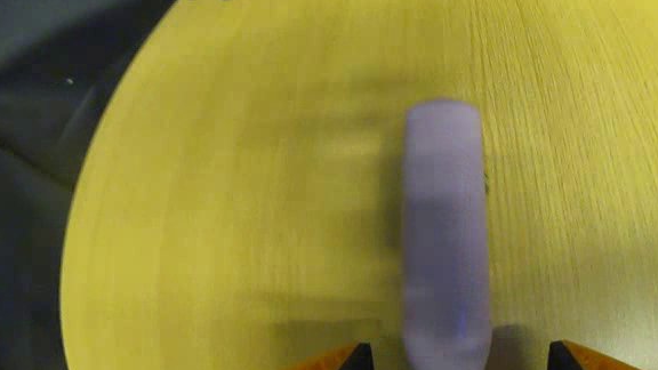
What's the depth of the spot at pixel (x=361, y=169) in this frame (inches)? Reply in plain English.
Somewhere near 9.4 inches.
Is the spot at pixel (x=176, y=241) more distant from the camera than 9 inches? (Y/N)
Y
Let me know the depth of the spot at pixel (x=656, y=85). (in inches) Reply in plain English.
Close to 6.9 inches.
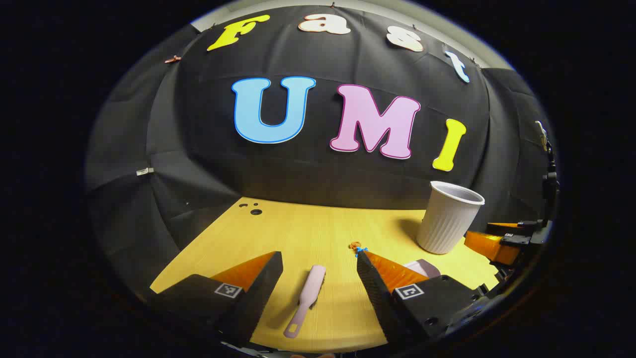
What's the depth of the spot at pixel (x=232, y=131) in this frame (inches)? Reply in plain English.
Somewhere near 24.2 inches.
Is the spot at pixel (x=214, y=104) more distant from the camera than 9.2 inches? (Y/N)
Y
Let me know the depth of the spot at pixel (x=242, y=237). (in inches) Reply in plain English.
Close to 19.4 inches.
